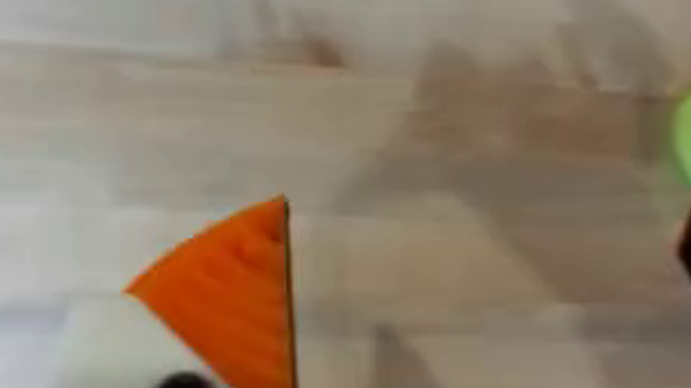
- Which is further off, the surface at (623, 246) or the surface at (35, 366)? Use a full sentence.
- As for the surface at (623, 246) and the surface at (35, 366), the farther away is the surface at (623, 246).
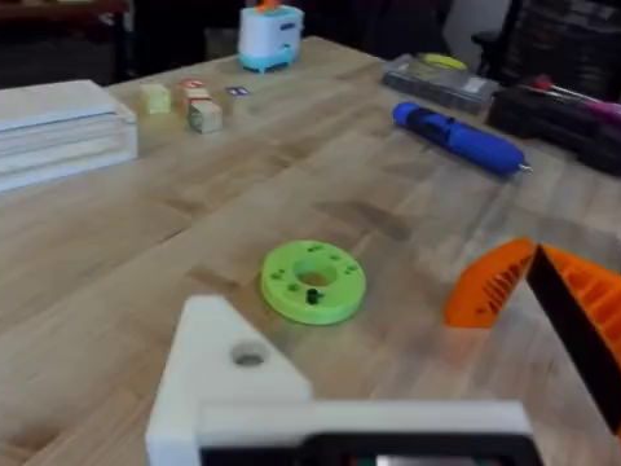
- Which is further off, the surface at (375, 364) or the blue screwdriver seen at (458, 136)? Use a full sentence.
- As for the surface at (375, 364) and the blue screwdriver seen at (458, 136), the farther away is the blue screwdriver seen at (458, 136).
